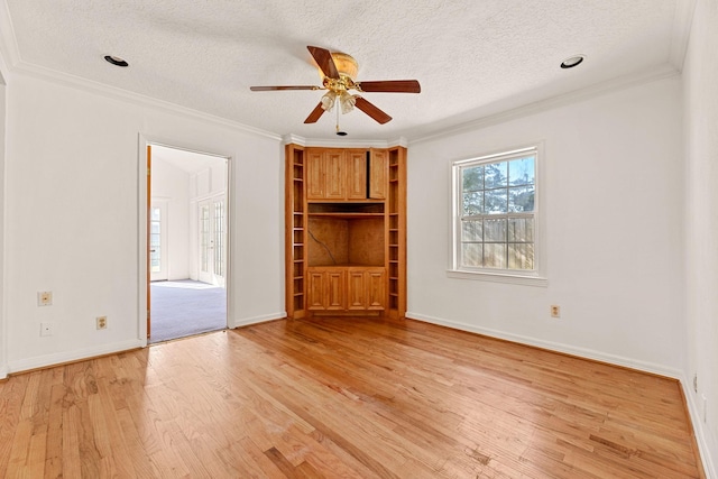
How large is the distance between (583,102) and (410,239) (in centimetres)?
244

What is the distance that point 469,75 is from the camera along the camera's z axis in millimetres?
2682

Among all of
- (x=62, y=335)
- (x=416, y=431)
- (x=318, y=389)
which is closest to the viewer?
(x=416, y=431)

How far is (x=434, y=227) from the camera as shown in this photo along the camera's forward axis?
13.7 feet

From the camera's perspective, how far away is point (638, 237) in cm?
266

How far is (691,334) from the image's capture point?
2105 mm

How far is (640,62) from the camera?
246 centimetres

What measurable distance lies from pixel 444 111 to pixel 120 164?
342cm

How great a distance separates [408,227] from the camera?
177 inches

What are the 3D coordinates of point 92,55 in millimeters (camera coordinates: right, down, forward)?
(-2089, -1443, 2438)

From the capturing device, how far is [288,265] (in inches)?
174

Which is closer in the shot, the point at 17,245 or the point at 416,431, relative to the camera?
the point at 416,431

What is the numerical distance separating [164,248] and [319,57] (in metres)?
8.14

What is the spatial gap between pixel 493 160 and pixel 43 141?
14.5 feet

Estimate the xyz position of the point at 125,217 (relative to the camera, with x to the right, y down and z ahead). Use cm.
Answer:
(-234, -22, 311)

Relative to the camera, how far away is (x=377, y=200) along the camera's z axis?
179 inches

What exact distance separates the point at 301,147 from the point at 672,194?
4024mm

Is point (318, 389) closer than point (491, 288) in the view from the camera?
Yes

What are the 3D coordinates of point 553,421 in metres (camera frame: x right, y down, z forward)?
(1.22, 1.14, 1.94)

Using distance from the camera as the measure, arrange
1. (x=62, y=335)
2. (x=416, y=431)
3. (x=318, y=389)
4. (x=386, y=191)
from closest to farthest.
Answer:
(x=416, y=431) → (x=318, y=389) → (x=62, y=335) → (x=386, y=191)

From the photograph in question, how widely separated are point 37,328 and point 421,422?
323 centimetres

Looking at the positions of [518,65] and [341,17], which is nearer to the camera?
[341,17]

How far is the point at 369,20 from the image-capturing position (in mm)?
2025
